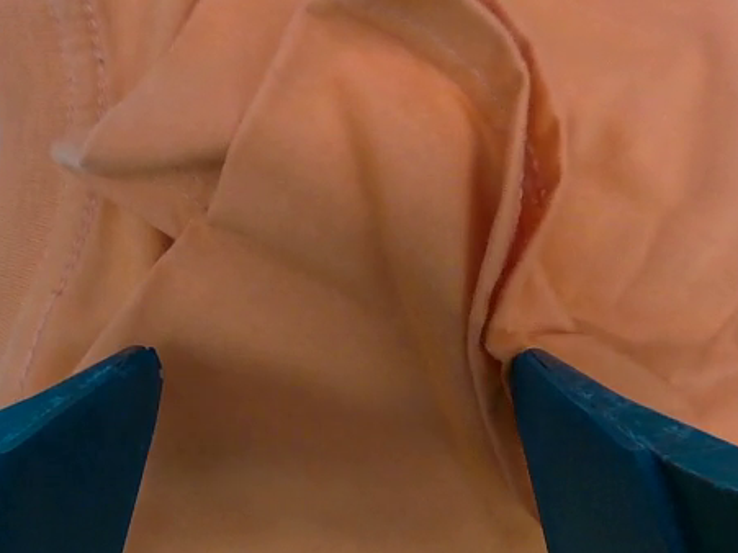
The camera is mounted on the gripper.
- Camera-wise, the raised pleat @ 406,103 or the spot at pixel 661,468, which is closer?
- That would be the spot at pixel 661,468.
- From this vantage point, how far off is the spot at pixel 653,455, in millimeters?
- Depth: 83 mm.
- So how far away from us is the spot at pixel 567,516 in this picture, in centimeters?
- 11 cm from the camera.
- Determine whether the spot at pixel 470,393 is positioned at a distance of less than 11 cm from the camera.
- no
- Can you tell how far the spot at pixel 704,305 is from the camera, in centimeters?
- That's 16 cm.
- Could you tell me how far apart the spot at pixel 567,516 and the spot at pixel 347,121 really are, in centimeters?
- Straight line: 9 cm.
